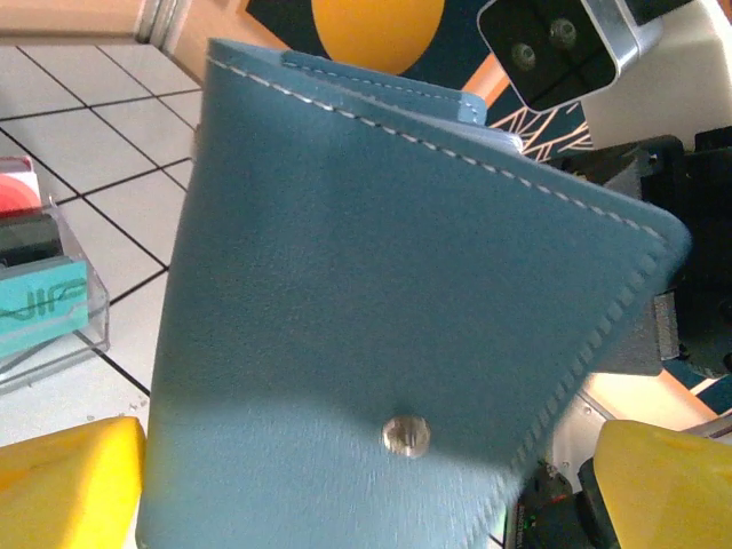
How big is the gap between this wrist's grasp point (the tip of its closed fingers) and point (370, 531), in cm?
1.6

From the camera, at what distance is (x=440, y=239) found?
0.06 m

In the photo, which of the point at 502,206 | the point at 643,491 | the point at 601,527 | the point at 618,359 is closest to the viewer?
the point at 502,206

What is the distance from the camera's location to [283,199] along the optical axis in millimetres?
63

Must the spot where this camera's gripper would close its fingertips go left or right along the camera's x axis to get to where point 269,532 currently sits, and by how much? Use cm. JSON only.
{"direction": "left", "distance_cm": 2.0}

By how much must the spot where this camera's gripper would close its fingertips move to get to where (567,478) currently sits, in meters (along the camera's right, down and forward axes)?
(0.244, 0.208, 0.445)

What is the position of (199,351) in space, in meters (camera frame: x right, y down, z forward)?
(-0.027, 0.012, 0.074)

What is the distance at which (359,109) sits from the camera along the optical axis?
58 mm

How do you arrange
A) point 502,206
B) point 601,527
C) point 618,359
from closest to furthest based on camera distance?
1. point 502,206
2. point 618,359
3. point 601,527

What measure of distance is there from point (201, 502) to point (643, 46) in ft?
0.54

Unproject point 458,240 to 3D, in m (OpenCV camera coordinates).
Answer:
(0.013, -0.005, 0.061)

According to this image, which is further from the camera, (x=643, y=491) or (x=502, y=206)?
(x=643, y=491)

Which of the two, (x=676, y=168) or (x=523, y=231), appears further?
(x=676, y=168)

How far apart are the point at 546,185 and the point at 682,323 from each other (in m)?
0.11

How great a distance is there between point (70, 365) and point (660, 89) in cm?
35.3

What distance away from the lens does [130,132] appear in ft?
1.62

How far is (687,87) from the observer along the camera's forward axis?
135 mm

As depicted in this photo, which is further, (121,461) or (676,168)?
(676,168)

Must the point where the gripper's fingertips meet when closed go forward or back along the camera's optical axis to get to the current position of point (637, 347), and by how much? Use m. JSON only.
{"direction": "forward", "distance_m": 0.028}

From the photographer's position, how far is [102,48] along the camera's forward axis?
56.1 cm

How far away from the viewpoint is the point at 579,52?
139 millimetres

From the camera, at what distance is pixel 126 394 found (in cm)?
31.2

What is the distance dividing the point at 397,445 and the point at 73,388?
299mm

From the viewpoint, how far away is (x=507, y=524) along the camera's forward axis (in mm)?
430

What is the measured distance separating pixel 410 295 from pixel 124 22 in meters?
0.75

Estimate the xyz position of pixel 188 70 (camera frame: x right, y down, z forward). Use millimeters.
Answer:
(-268, -316, 686)

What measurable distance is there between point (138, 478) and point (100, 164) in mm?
431
